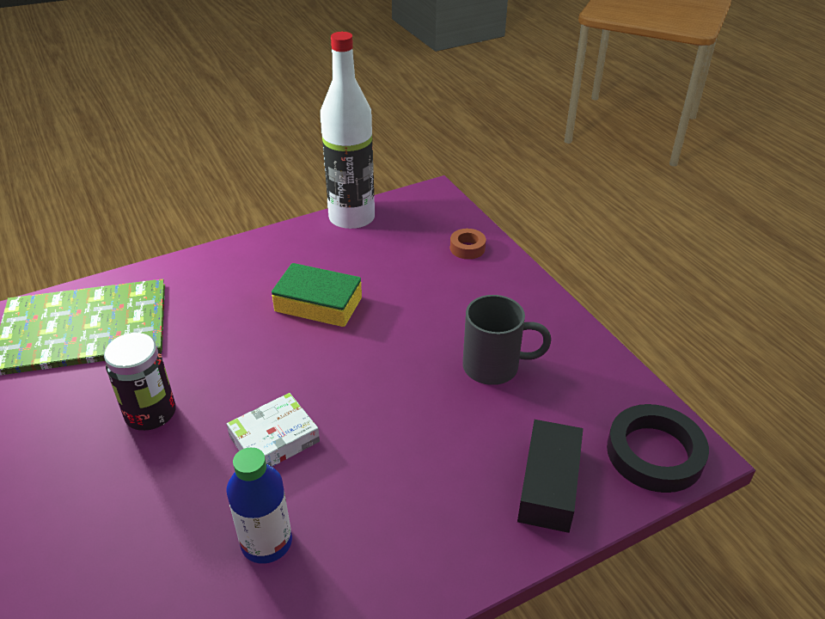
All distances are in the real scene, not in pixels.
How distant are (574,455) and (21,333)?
74.6 centimetres

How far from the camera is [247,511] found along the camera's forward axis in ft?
2.472

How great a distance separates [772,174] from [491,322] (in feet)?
6.816

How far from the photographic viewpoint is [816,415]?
1879 mm

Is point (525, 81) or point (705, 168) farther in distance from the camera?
point (525, 81)

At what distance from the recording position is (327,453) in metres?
0.923

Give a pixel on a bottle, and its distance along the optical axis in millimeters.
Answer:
[259,507], 753 millimeters

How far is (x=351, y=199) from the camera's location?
4.033 feet

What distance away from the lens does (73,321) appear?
1080mm

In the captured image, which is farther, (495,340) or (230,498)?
(495,340)

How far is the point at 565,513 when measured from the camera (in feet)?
2.700

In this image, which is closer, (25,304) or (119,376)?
(119,376)

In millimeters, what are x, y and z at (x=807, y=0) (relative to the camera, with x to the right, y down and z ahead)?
(1987, -1555, 3948)

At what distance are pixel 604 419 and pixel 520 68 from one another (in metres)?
2.651

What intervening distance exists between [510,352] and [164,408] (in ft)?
1.395

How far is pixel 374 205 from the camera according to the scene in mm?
1276

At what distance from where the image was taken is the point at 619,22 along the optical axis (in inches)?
99.24

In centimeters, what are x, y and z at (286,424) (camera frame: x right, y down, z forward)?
(-14.8, 13.5, 92.2)
